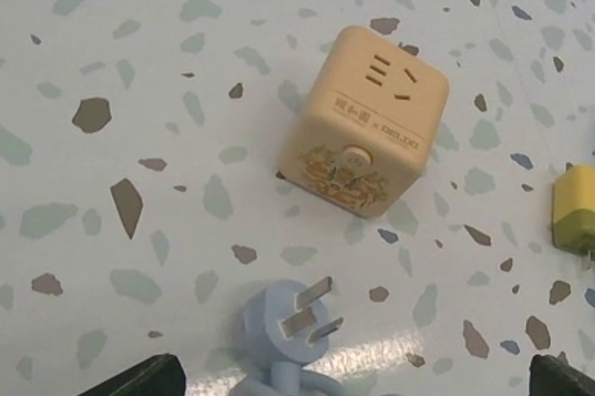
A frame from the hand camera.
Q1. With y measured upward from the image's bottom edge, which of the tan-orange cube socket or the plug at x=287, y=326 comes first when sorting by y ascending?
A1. The plug.

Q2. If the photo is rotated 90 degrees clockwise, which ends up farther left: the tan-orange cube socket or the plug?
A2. The plug.

